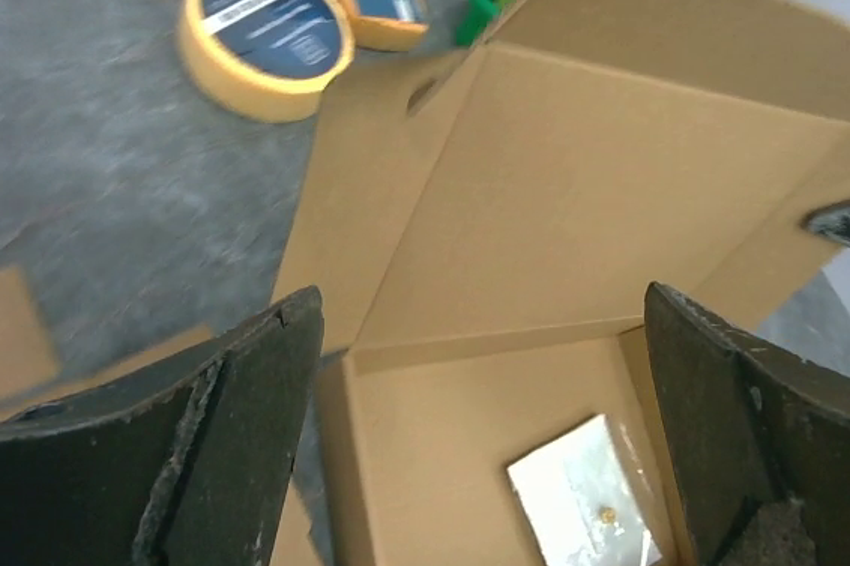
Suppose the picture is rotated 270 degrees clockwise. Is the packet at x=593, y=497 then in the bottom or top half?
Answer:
Top.
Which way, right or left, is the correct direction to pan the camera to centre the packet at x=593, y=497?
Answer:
Right.
